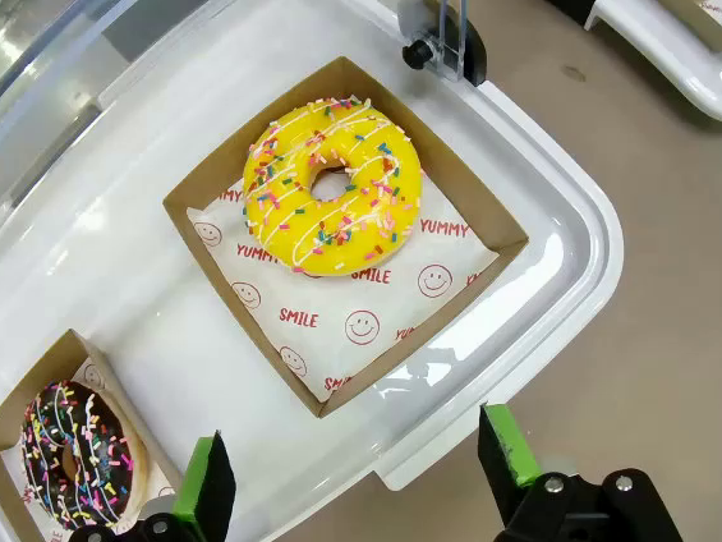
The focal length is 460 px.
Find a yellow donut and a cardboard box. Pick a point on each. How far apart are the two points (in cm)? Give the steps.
Yellow donut: at (340, 237), depth ≈ 21.3 cm
Cardboard box: at (340, 78), depth ≈ 24.1 cm
Gap in the image plane ≈ 9.2 cm
Depth gap = 24.1 - 21.3 = 2.8 cm
Distance = √(gap in the image plane² + depth gap²) = √(9.2² + 2.8²) = 9.6 cm
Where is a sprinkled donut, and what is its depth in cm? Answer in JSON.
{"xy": [84, 464], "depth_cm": 21.6}
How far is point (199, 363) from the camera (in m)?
0.25
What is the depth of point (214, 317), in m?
0.26
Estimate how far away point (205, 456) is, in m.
0.12
